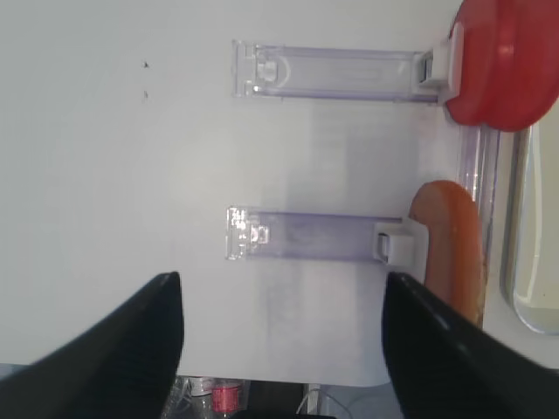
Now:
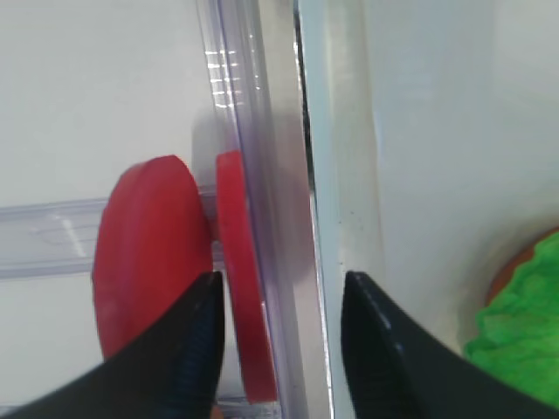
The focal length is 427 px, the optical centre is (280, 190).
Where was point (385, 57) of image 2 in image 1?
out of view
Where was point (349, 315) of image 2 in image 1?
on the gripper
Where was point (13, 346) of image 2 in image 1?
[285, 155]
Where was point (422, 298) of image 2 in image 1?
out of view
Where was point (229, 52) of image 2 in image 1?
out of view
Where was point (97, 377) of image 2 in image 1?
on the gripper
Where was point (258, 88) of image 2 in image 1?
out of view
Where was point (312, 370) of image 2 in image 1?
[493, 197]
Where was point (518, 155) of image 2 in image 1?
out of view
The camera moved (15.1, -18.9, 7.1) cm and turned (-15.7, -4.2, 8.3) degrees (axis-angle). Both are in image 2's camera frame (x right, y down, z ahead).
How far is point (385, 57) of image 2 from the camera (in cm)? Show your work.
Same point in image 1: out of view, so can't triangulate
Estimated depth ≈ 15.9 cm
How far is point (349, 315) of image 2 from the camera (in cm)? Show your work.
Same point in image 1: it moves with the camera, so can't triangulate
Estimated depth ≈ 10.9 cm
